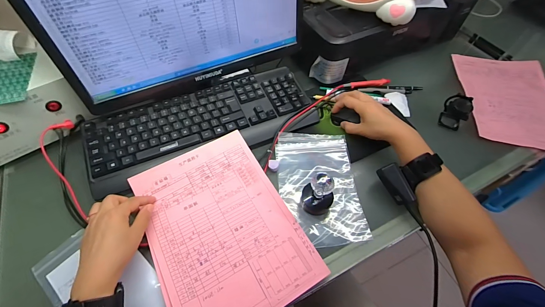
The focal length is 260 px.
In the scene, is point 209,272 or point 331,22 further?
point 331,22

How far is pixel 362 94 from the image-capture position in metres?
0.515

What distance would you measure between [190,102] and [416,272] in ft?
2.027

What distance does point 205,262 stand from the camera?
1.252 feet

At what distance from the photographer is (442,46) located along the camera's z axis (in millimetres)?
769

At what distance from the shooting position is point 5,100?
394 mm

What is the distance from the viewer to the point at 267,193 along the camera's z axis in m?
0.447

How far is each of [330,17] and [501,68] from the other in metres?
0.502

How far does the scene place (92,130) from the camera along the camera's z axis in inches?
18.62

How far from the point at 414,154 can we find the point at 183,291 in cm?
42.1

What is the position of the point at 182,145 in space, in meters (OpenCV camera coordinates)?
(-0.164, -0.015, 0.474)

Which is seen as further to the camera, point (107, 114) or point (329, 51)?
point (329, 51)

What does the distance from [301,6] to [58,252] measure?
23.50 inches

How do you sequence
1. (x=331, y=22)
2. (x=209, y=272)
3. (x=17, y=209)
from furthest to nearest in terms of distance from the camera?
(x=331, y=22) → (x=17, y=209) → (x=209, y=272)

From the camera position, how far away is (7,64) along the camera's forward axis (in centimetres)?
44.1

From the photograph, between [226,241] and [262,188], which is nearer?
[226,241]

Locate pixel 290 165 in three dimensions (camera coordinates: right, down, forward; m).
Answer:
(0.034, 0.022, 0.487)

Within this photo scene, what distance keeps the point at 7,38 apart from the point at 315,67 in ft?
1.847

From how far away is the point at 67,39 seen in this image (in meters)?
0.380

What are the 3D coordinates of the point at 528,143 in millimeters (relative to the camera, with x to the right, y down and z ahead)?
(557, -22, 562)

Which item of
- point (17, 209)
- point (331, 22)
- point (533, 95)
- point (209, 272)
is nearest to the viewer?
point (209, 272)

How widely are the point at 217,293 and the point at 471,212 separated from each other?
38.7cm

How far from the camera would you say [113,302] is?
12.10 inches
